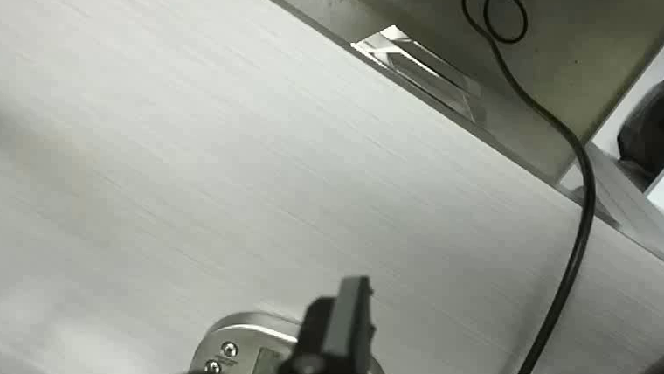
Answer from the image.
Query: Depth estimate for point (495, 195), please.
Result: 49.4 cm.
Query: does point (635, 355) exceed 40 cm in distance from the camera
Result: Yes.
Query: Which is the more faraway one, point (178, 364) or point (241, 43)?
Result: Point (178, 364).
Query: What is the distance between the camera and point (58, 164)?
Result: 56.0 cm.
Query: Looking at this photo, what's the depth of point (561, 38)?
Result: 134.7 cm.
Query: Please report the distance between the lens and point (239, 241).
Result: 54.9 cm.
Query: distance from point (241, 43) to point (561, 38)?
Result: 103.5 cm.
